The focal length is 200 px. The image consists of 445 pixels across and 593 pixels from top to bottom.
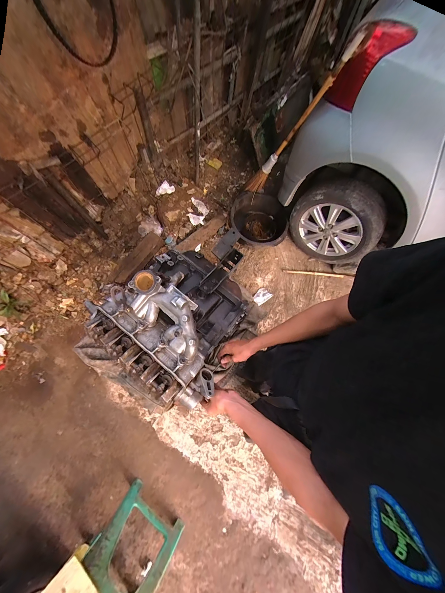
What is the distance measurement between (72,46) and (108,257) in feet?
3.19

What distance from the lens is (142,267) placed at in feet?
4.76

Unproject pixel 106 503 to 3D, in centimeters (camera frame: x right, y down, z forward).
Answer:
(-58.4, 103.8, 102.0)

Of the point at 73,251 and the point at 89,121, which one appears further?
the point at 73,251

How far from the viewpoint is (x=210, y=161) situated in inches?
67.60

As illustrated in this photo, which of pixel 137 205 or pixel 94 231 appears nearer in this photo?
pixel 94 231

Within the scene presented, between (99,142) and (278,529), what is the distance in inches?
81.97

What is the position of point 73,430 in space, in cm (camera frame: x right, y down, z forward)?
(-83.0, 74.6, 113.1)

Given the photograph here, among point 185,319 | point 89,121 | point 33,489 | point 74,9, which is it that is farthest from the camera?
point 33,489

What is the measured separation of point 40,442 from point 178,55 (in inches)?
83.03

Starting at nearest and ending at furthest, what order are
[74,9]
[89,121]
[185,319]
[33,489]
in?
1. [185,319]
2. [74,9]
3. [89,121]
4. [33,489]

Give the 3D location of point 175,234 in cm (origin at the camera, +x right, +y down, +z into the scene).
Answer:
(-35.4, -46.5, 152.9)

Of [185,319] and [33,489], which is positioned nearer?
[185,319]

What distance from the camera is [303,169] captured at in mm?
1200

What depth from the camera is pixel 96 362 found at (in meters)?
0.69

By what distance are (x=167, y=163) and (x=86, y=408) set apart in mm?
1661

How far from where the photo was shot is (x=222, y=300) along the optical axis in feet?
2.27

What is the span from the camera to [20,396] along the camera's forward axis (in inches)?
46.61

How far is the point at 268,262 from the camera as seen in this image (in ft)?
5.15

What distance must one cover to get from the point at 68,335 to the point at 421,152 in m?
2.08

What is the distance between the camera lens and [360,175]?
1.06m

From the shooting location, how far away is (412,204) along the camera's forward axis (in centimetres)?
104.8

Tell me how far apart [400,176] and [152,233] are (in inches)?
55.59
